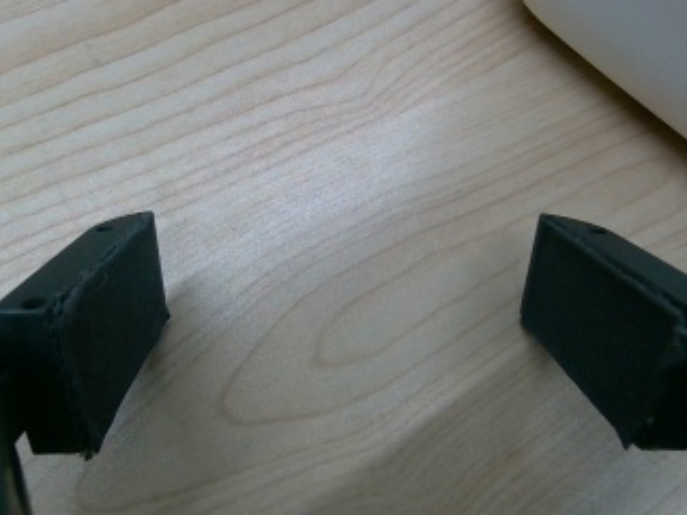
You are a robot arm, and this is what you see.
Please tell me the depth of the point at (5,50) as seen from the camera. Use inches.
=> about 4.9 in
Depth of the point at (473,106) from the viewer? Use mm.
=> about 129 mm
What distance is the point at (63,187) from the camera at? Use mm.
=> about 109 mm
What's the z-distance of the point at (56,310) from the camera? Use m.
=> about 0.061 m
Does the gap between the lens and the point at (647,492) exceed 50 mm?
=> yes
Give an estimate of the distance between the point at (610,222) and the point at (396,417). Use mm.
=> about 72 mm
